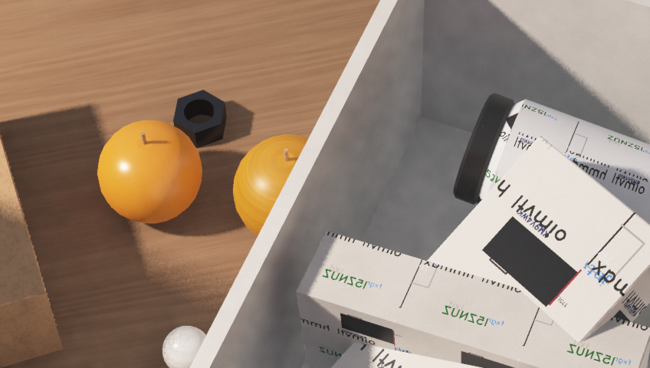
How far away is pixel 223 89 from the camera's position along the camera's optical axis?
1.178 metres

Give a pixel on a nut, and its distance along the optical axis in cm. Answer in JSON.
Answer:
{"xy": [201, 107], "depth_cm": 115.9}

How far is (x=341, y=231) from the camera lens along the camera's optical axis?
1.038 metres

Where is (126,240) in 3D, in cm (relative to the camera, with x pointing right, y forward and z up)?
(-12.8, 110.7, -3.6)

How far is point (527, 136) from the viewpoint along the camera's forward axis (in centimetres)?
95.7

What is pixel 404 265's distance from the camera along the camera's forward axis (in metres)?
0.909

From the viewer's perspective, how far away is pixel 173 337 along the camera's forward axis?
1032 millimetres

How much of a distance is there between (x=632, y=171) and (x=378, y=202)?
0.212 metres

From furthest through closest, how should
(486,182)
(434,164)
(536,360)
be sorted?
(434,164) → (486,182) → (536,360)

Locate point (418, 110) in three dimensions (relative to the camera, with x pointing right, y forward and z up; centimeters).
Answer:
(6.3, 114.3, 4.9)

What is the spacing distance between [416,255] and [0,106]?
30.8 centimetres

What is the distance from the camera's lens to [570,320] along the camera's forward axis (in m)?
0.879

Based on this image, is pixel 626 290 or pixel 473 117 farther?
pixel 473 117

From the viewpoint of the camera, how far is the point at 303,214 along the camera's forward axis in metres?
0.941

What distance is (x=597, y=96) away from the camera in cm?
106.7

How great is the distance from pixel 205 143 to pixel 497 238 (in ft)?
0.982

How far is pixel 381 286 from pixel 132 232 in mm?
260

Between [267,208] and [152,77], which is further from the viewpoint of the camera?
[152,77]
